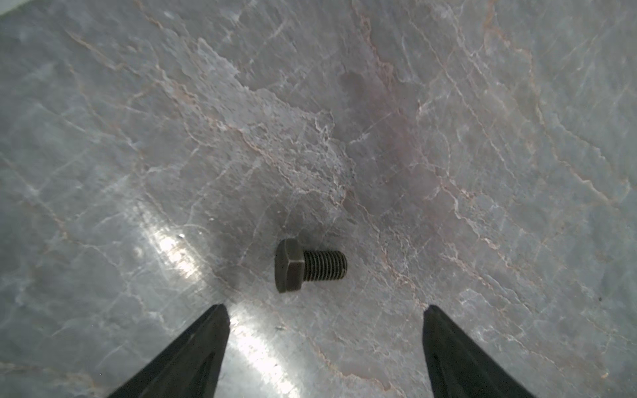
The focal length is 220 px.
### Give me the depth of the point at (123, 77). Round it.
Around 4 inches.

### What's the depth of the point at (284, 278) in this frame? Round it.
Looks like 4 inches.

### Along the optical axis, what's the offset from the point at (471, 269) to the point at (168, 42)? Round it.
Estimated -2 inches.

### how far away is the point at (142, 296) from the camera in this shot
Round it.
Maybe 4 inches.

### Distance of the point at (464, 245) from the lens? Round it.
It's 6 inches away.

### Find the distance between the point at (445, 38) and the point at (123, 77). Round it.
About 6 inches.

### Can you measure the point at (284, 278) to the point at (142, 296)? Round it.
They're about 3 inches apart.

